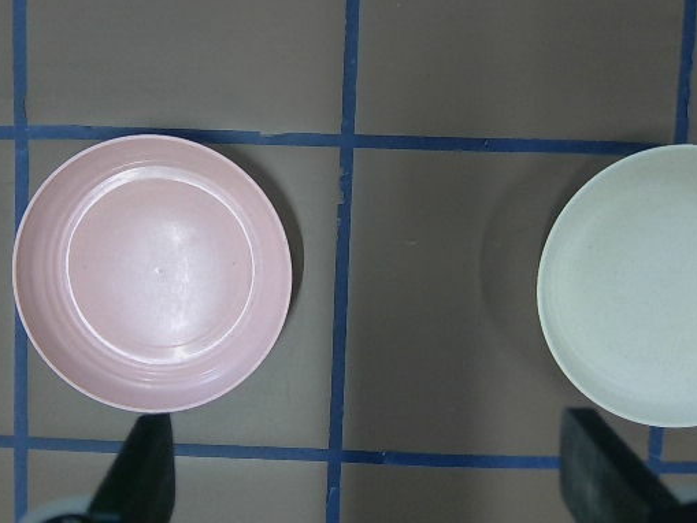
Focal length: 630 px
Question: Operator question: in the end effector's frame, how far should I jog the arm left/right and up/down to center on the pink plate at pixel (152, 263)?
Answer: Left by 137 millimeters / down by 29 millimeters

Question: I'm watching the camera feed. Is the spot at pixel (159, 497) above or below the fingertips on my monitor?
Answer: Below

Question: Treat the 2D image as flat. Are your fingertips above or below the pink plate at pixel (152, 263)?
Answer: Below

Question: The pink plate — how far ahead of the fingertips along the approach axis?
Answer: 319 millimeters

